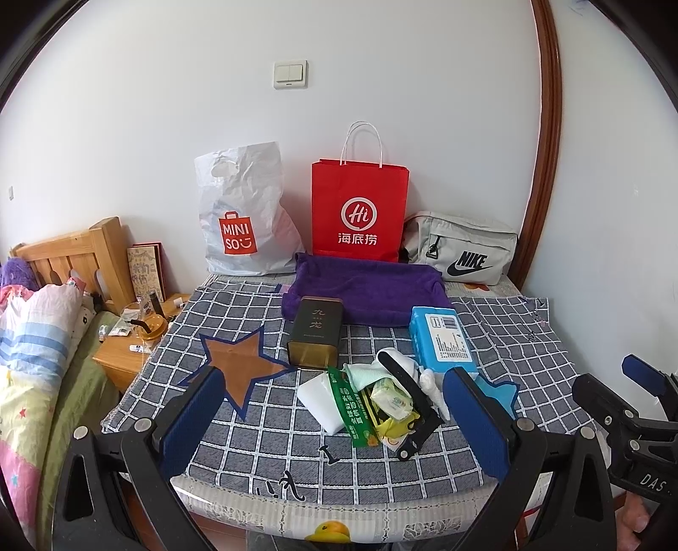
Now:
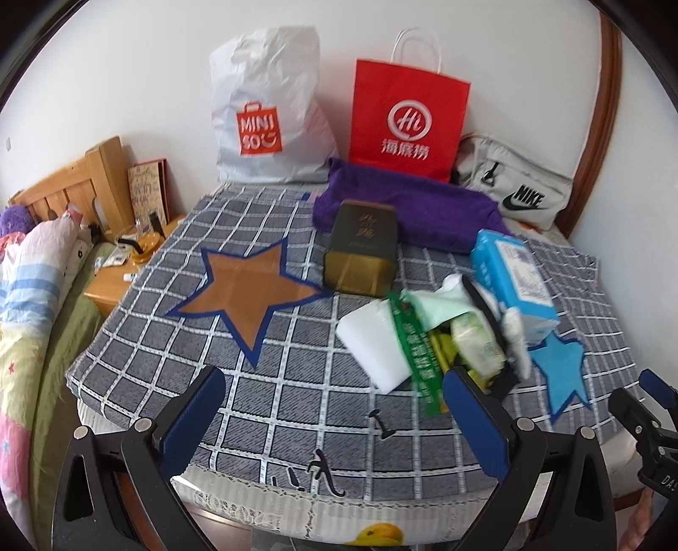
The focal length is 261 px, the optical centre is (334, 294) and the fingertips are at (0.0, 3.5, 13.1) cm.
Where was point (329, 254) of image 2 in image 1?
[290, 342]
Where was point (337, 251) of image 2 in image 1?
[295, 341]
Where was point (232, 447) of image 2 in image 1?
[230, 470]
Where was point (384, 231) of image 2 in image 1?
[330, 322]
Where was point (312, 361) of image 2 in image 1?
[281, 415]
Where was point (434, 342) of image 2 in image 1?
[365, 399]
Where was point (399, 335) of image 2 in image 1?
[335, 396]
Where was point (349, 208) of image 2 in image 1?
[307, 303]
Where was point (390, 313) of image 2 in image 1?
[330, 382]
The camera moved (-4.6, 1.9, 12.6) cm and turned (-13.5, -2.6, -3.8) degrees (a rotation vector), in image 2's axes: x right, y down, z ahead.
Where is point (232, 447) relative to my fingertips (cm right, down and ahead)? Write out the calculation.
Same point in image 1: (230, 470)
Lens distortion: too large to triangulate
Depth by eye ≈ 18.2 cm
Right of the camera ≈ -8.8 cm
Down from the camera ≈ 13.0 cm
From the fingertips = (right, down, depth) - fingertips = (-8.8, 13.0, 18.2) - (0.0, 3.5, 13.1) = (-8.8, 9.5, 5.1) cm
Would closing now pinch that exact spot? no
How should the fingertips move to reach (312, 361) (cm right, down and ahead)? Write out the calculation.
Same point in image 1: (281, 415)
Lens distortion: too large to triangulate
Depth by eye ≈ 24.6 cm
Right of the camera ≈ -2.2 cm
Down from the camera ≈ 6.4 cm
From the fingertips = (right, down, depth) - fingertips = (-2.2, 6.4, 24.6) - (0.0, 3.5, 13.1) = (-2.2, 2.9, 11.5) cm
Would closing now pinch that exact spot? no
